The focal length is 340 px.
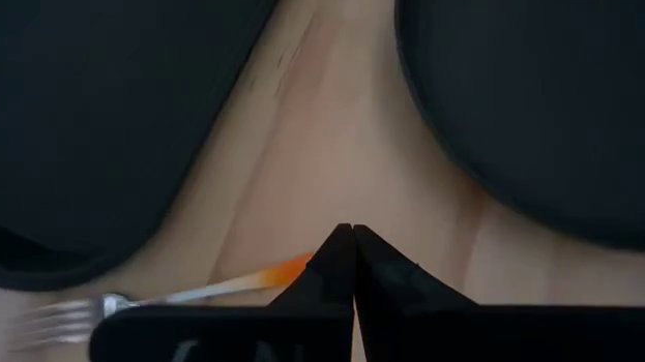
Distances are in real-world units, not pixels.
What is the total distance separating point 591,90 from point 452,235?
0.452ft

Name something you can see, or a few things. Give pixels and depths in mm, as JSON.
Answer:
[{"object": "fork", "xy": [199, 297], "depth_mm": 196}]

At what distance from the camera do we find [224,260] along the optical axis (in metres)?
0.205

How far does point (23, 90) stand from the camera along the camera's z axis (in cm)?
21.4

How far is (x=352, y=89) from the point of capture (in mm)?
221

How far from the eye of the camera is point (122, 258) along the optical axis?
0.625 ft

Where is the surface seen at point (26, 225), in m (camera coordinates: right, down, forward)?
(-0.173, 0.026, 0.195)

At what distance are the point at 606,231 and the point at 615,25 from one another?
5.86 inches

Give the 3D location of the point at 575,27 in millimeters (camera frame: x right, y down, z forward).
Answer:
(176, -107, 232)

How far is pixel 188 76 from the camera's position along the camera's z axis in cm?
21.9

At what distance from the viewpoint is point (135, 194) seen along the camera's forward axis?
201mm

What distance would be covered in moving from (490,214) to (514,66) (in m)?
0.102

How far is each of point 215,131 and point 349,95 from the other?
90mm

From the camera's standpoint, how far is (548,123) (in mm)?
213

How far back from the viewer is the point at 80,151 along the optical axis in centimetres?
20.6
